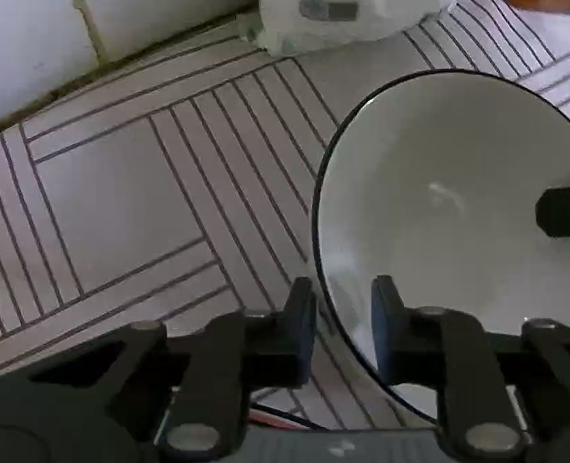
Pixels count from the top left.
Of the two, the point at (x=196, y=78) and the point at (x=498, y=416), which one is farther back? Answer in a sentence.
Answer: Between the point at (x=196, y=78) and the point at (x=498, y=416), the one lying at greater depth is the point at (x=196, y=78).
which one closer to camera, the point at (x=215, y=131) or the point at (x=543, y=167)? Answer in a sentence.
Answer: Of the point at (x=215, y=131) and the point at (x=543, y=167), the lower depth value goes to the point at (x=543, y=167).
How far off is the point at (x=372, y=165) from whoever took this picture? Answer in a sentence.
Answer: The point at (x=372, y=165) lies at roughly 16.4 cm from the camera.
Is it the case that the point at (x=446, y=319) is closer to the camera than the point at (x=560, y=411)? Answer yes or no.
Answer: No.
